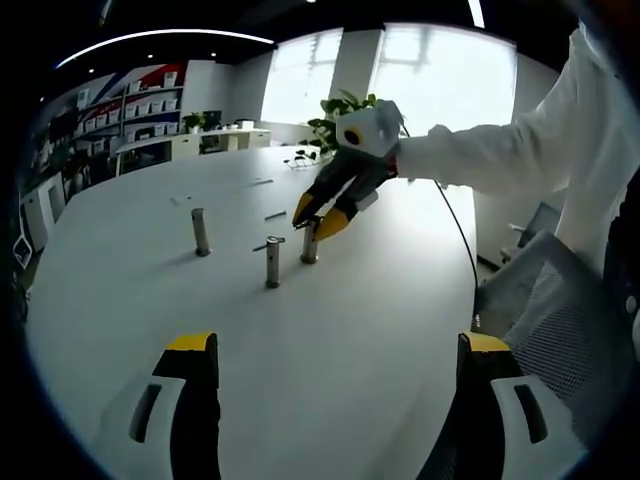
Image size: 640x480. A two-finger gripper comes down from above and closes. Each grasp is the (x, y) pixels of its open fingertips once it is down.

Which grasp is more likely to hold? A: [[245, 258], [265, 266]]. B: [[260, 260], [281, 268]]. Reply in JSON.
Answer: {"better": "B", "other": "finger_hits_object"}

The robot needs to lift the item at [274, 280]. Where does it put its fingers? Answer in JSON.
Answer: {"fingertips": [[260, 262], [289, 261]]}

